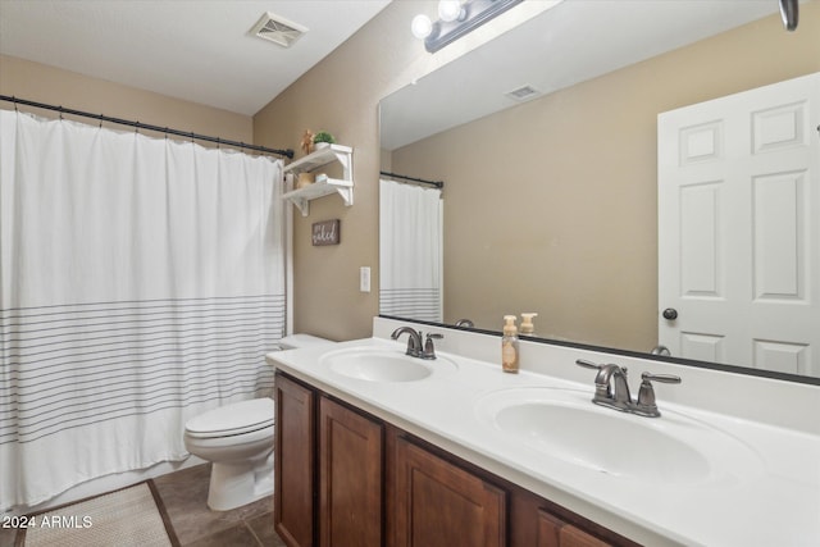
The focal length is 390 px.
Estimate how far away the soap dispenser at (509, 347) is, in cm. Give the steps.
Endpoints: (510, 314), (510, 373)
Real span ≈ 18.8 cm
Apparent span = 373 - 314 = 59 px
Depth = focal length · real span / apparent span = 390 · 18.8 / 59 = 124.3 cm
